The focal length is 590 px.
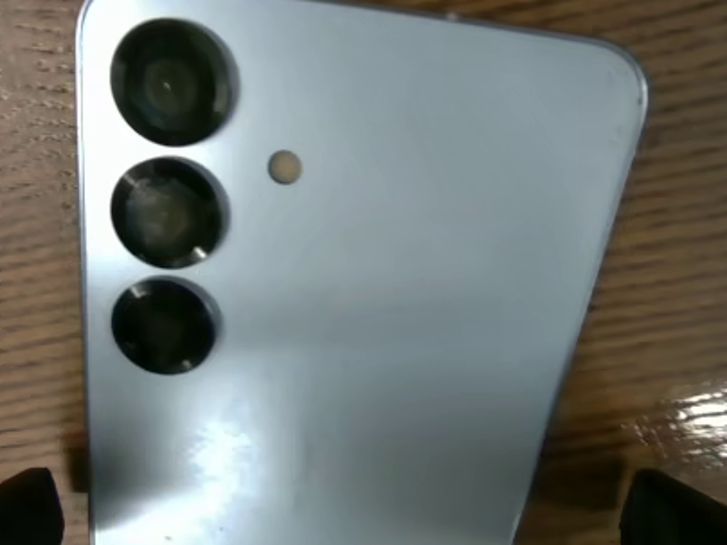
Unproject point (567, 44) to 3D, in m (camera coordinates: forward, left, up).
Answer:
(0.075, -0.026, 0.029)

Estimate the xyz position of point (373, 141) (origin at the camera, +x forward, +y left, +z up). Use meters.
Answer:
(0.078, -0.001, 0.017)

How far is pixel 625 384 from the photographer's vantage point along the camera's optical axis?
0.093m

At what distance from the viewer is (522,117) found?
77 mm

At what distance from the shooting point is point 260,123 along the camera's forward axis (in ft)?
0.252

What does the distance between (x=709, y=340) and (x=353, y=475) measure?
0.060 metres

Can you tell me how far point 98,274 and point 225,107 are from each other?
3.1 cm

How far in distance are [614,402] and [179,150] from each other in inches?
3.02

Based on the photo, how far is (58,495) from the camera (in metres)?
0.094

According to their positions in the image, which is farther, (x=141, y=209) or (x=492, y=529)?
(x=492, y=529)

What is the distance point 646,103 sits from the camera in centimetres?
7.9

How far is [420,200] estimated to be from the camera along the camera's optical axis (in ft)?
0.263

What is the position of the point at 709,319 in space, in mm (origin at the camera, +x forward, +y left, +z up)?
(90, -53, -7)

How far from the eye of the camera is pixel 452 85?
2.98 inches

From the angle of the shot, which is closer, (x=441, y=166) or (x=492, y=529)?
(x=441, y=166)

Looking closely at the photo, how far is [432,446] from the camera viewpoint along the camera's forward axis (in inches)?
3.68

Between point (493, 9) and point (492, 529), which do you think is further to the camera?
point (492, 529)

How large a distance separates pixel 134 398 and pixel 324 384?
0.030m

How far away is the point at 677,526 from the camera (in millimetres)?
80

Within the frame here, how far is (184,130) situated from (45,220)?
0.027 m

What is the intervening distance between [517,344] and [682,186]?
0.032 metres
